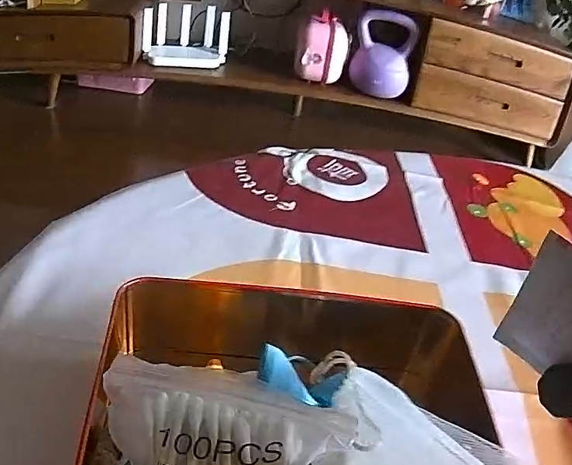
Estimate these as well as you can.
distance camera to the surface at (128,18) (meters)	1.58
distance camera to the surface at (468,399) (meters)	0.27
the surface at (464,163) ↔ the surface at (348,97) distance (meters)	1.12
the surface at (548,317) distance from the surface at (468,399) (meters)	0.10
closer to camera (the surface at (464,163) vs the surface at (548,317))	surface at (548,317)
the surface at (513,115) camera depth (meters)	1.73
